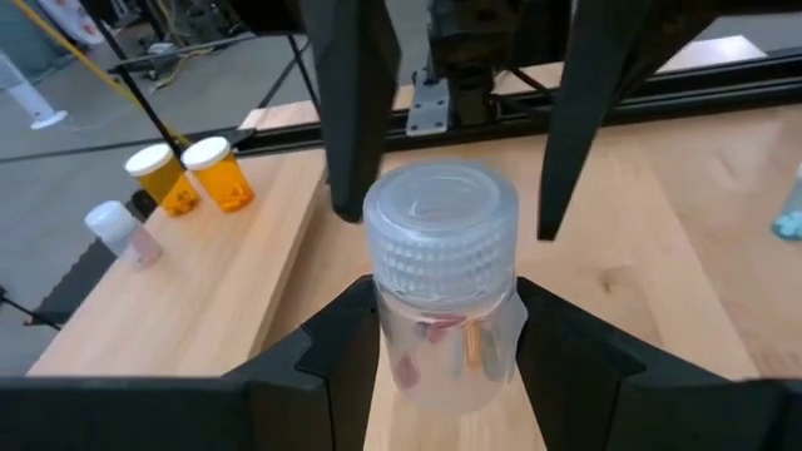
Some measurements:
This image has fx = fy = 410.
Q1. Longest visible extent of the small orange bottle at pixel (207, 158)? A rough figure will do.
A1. ~0.07m.

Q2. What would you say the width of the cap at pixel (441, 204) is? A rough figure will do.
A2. ~0.03m.

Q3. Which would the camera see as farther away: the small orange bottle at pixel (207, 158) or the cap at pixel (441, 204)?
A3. The small orange bottle.

